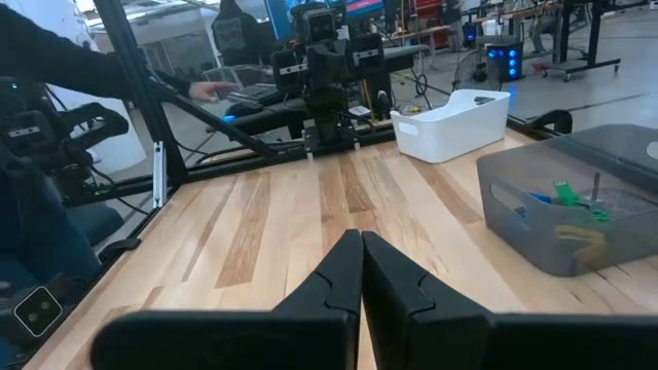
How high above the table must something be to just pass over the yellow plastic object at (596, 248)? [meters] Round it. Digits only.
0.06
